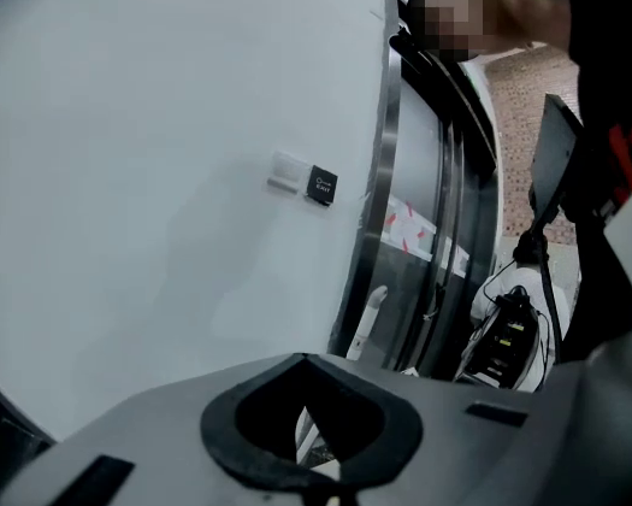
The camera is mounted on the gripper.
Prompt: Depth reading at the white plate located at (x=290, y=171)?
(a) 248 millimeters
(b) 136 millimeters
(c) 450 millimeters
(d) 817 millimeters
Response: c

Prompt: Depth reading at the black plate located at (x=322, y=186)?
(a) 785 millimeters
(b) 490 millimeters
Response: b

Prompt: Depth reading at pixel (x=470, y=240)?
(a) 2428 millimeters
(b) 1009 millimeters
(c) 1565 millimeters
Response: c

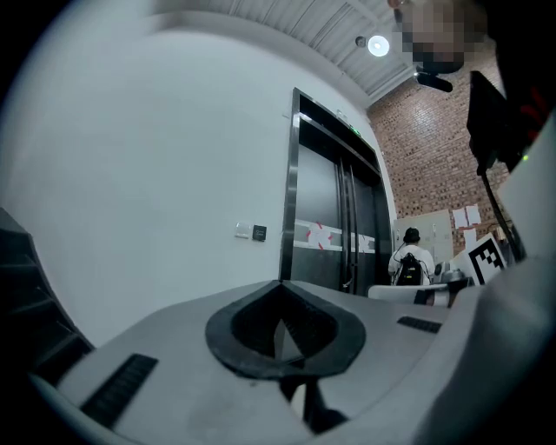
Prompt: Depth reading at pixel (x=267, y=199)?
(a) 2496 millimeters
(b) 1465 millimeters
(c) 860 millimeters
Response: c

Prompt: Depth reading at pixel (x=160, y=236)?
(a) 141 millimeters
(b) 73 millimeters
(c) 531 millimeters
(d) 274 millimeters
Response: c

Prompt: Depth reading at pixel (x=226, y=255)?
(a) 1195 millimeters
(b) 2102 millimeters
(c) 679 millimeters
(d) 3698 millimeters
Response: c

